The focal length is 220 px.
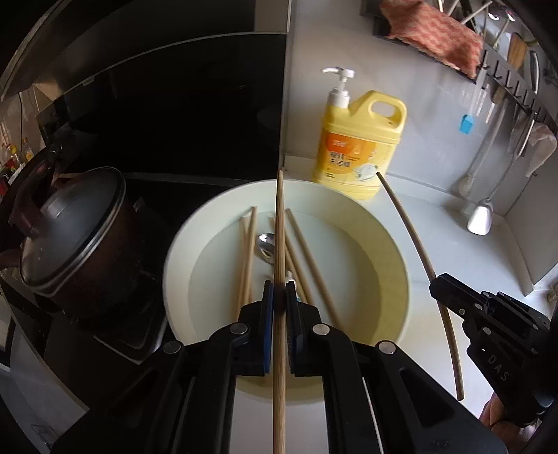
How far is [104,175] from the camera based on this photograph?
0.194 meters

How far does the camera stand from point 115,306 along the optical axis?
0.608ft

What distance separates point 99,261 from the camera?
149 millimetres

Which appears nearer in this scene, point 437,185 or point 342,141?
point 342,141

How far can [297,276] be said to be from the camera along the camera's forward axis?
27.2cm

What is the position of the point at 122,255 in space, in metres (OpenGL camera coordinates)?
(-0.167, -0.024, -0.184)

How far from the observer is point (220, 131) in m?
0.339

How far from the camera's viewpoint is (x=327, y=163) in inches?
13.71

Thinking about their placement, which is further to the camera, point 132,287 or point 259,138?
point 259,138

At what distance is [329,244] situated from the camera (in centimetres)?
31.0

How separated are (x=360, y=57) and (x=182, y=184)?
43.6 cm

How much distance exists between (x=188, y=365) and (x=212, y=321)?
182mm

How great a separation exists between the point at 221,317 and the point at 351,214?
23.0 cm

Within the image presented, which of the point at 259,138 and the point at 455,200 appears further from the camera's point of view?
the point at 455,200

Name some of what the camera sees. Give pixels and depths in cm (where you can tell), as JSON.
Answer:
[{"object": "white bowl", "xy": [390, 251], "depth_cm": 25.6}, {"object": "dark lidded pot", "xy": [70, 238]}, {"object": "wooden chopstick", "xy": [279, 227]}, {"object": "yellow dish soap bottle", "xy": [359, 147], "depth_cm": 31.1}]

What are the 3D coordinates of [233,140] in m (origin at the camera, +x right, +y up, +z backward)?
(-0.080, 0.164, -0.350)

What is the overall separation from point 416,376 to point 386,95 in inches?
14.03

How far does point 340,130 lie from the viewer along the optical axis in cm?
29.5
